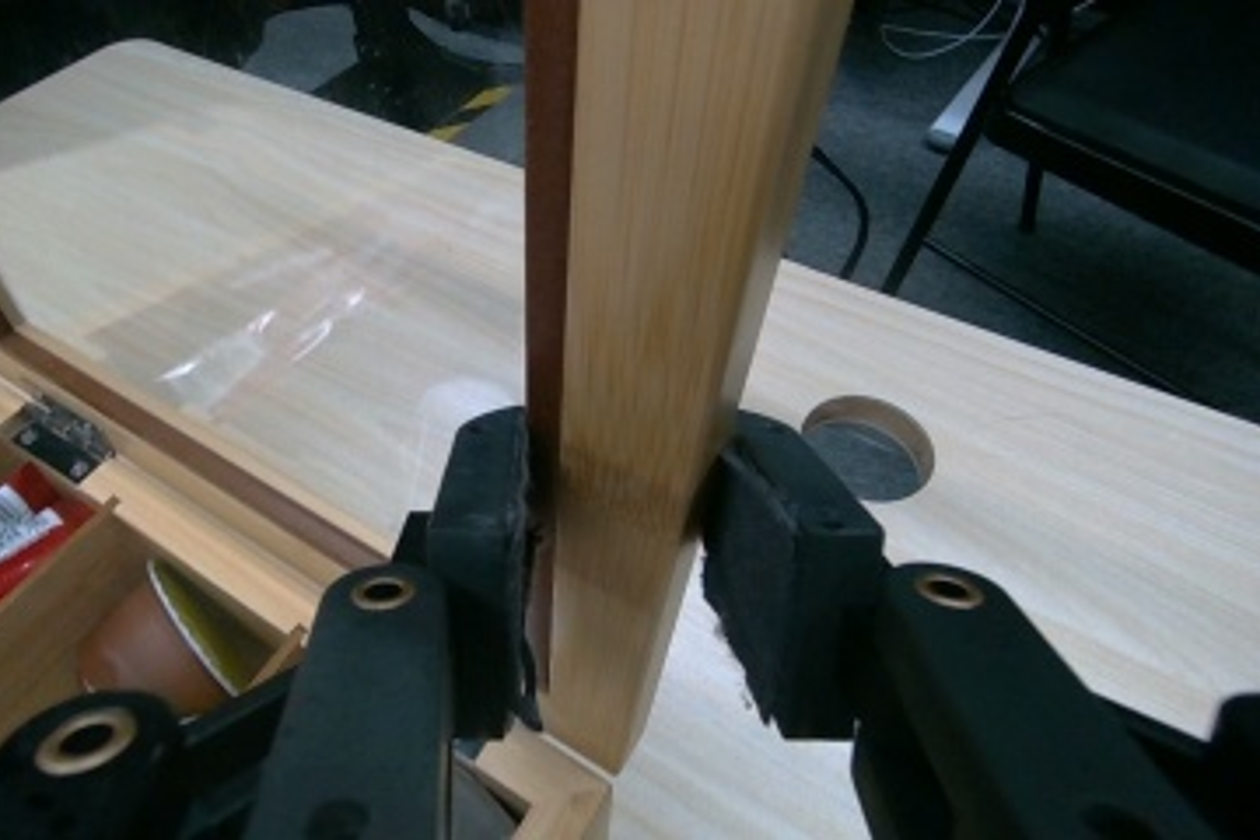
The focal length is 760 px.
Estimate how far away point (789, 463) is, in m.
0.085
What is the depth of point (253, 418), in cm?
31.5
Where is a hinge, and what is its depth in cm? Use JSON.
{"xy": [61, 439], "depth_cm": 22.1}
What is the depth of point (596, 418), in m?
0.084
